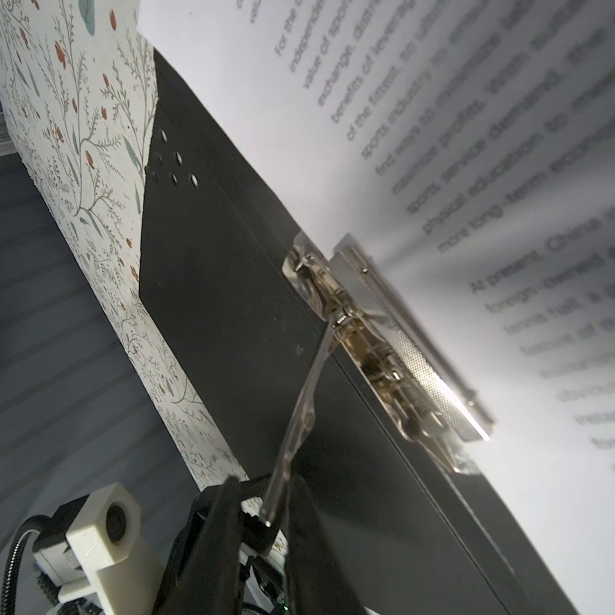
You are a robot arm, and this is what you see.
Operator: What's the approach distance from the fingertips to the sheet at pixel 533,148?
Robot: 18 mm
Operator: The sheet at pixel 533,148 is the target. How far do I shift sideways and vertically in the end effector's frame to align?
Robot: Right: 59 mm, up: 81 mm
